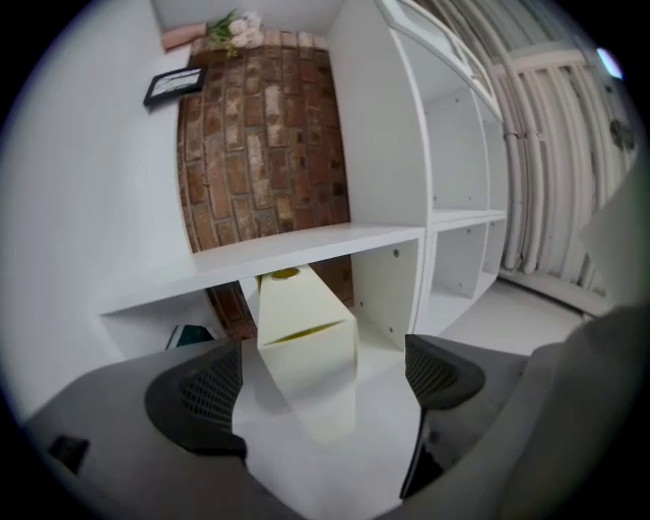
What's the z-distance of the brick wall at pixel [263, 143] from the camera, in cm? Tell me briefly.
The distance between the lens and the brick wall at pixel [263, 143] is 37.2 centimetres.

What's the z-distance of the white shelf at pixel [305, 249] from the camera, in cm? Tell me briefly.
The distance between the lens and the white shelf at pixel [305, 249] is 16.8 centimetres.

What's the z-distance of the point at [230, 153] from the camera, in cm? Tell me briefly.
The distance between the lens and the point at [230, 153] is 34.9 centimetres.

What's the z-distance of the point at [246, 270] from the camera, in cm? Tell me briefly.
The distance between the lens and the point at [246, 270] is 14.6 centimetres.

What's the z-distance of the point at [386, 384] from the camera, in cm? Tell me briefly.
The distance between the lens and the point at [386, 384] is 25.1 centimetres.

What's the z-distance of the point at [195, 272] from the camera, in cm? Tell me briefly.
The distance between the lens and the point at [195, 272] is 14.1 centimetres.

